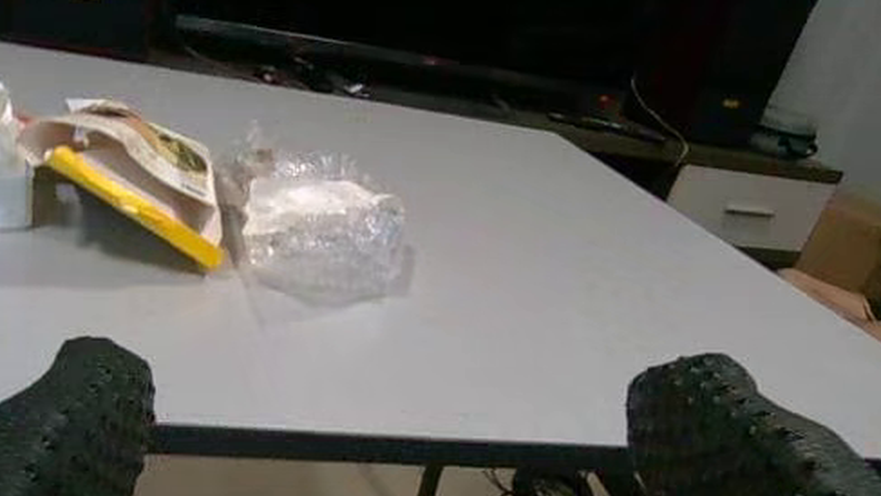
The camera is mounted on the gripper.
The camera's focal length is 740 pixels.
Of the plastic bag at (321, 234) and the table leg at (429, 480), which is a longer way from the camera?
[a] the plastic bag
[b] the table leg
[b]

Jaw opening for the plastic bag at (321, 234)?
[a] 3.6 cm
[b] 6.5 cm
[c] 11.8 cm
[d] 2.0 cm
[c]

